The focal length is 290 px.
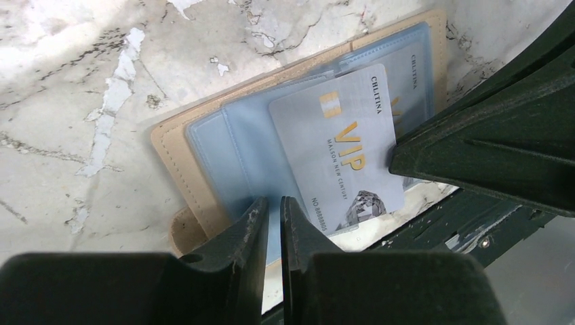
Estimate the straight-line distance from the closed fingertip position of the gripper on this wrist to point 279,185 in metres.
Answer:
0.009

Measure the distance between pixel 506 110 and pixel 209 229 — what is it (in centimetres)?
13.8

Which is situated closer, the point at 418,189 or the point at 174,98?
the point at 174,98

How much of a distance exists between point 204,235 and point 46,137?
0.076 meters

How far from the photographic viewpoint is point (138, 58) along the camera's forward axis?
0.109 m

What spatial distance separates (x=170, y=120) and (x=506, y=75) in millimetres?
144

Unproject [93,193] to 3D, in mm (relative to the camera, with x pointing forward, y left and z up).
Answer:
(119, 80, -11)

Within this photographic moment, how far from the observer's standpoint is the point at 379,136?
0.487ft

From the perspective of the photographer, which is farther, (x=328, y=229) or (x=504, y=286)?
(x=504, y=286)

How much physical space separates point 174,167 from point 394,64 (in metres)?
0.119

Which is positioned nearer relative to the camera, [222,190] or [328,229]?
[222,190]

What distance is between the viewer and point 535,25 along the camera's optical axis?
201mm

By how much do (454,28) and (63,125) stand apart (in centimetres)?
20.2

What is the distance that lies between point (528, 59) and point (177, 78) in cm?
14.4

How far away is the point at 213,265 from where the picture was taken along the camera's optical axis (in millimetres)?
66

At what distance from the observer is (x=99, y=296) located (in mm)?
30

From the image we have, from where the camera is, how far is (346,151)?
149 millimetres

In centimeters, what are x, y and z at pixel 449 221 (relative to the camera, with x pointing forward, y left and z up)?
(24.7, -13.4, -4.7)

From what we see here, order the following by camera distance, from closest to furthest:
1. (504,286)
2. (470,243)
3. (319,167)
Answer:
(319,167)
(470,243)
(504,286)

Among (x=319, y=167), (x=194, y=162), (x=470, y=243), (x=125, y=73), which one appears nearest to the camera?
(x=125, y=73)

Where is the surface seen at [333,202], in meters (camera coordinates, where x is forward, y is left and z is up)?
(0.162, -0.024, -0.020)

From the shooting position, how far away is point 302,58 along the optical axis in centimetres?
13.7

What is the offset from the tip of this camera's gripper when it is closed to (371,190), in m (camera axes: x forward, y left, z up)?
(0.013, -0.052, 0.005)

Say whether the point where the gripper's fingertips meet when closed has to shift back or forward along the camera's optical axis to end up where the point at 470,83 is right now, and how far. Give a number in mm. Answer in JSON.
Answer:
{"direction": "forward", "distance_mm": 45}

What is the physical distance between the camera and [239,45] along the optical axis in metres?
0.122

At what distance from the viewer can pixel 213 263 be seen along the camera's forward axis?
0.068 meters

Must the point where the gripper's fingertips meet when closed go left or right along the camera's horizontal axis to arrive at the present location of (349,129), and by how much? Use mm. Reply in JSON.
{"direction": "right", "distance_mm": 36}
